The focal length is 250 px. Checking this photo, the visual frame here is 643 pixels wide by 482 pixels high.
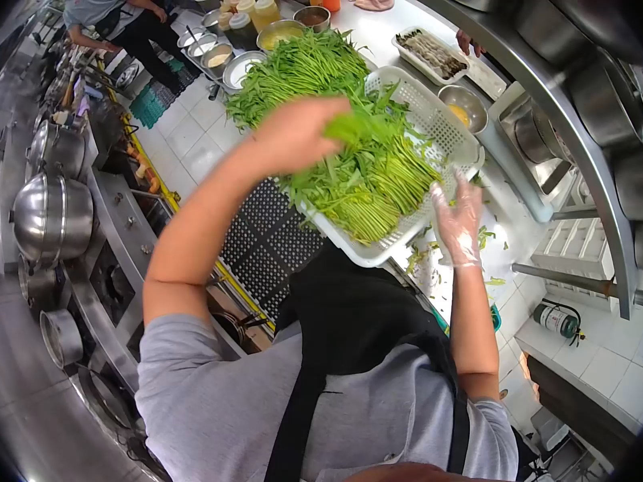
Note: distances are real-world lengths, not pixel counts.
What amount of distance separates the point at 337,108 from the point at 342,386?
31.8 cm

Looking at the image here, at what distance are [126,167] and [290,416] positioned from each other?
9.056 feet

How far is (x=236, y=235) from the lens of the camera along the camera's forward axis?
5.173 ft

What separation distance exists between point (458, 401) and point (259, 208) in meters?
1.503

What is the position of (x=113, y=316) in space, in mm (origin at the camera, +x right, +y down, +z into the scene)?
(-963, 358, 806)

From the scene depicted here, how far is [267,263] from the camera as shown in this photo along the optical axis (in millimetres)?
1555

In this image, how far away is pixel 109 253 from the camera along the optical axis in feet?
2.611

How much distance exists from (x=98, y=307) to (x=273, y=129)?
4.279 feet

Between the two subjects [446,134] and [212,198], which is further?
[446,134]

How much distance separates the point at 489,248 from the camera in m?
0.601

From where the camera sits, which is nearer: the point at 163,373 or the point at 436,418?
the point at 163,373

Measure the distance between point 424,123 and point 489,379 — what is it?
25.08 inches

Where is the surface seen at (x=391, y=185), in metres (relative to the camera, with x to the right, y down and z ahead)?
(0.168, -0.133, 0.568)

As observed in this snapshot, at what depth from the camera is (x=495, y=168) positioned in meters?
0.594

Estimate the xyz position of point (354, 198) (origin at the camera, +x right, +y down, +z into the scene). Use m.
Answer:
(0.075, -0.095, 0.549)

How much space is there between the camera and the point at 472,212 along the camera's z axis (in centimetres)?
38.6

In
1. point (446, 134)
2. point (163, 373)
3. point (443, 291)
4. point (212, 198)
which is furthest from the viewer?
point (443, 291)

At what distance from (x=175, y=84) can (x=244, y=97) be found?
6.417 ft

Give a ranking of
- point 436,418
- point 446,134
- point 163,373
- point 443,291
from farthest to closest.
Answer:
point 443,291 > point 446,134 > point 436,418 > point 163,373

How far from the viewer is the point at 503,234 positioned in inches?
23.51

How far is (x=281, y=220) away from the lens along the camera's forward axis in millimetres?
1526

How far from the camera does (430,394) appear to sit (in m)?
0.236
